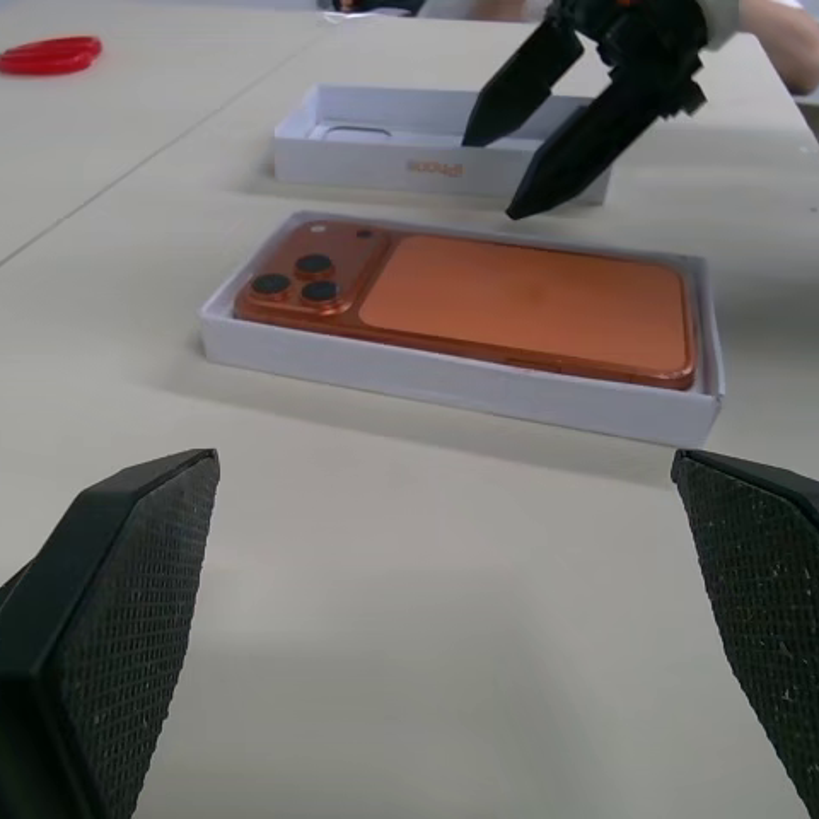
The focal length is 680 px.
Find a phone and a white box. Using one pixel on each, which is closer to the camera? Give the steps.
Phone: at (557, 311), depth ~ 23.1 cm
White box: at (647, 413), depth ~ 20.9 cm
Depths: 20.9 < 23.1
Closer: white box
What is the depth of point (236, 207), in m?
0.345
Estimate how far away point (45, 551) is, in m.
0.067
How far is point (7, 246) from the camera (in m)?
0.319
